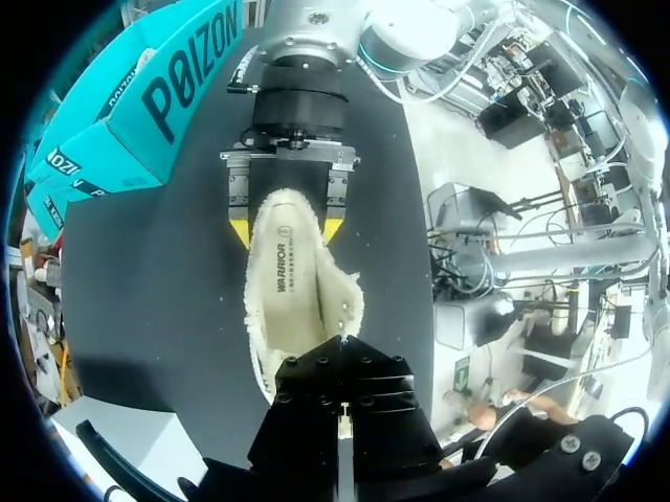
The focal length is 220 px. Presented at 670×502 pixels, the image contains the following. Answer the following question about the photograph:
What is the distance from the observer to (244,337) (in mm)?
230

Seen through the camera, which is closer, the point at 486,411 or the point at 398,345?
the point at 398,345

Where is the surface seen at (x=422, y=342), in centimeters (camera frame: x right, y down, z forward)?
(11.0, 12.0, 29.5)

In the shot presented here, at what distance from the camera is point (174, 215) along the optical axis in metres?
0.214

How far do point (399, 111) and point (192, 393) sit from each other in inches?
21.66

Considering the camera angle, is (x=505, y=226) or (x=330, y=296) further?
(x=505, y=226)

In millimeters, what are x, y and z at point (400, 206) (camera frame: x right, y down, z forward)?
(76, -76, 302)

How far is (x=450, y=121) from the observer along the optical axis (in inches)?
54.00

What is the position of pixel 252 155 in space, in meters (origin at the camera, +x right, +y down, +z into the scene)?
(-0.088, -0.099, 0.177)

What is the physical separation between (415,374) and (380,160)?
0.323m

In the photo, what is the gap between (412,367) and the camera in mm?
289

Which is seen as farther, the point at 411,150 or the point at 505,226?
the point at 505,226

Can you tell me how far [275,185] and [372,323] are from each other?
21.4 centimetres

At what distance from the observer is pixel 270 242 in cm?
22.5

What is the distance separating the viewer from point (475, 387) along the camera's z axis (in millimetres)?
1236

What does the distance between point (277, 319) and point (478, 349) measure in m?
1.550

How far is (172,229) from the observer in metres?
0.213

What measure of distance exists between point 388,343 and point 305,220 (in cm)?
19.2

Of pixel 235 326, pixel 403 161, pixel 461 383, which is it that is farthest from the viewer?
pixel 461 383

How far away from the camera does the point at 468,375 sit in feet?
4.001

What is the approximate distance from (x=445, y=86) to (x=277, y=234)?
6.172ft

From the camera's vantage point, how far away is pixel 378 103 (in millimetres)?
313

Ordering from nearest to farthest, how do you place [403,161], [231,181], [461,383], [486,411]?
[231,181] < [403,161] < [486,411] < [461,383]
